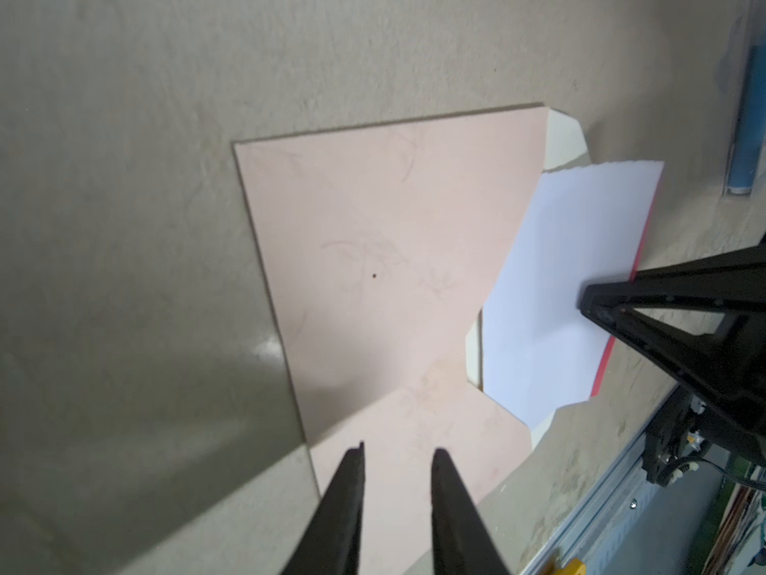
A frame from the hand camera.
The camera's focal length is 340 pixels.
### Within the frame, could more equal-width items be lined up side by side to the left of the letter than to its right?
yes

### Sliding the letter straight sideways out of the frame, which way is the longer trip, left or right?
left

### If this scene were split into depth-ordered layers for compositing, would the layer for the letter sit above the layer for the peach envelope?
no

